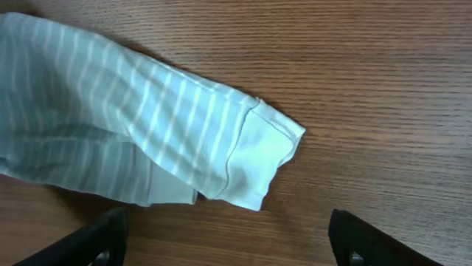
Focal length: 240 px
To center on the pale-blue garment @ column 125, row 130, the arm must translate left.
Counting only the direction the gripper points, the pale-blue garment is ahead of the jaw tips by seventy-eight millimetres.
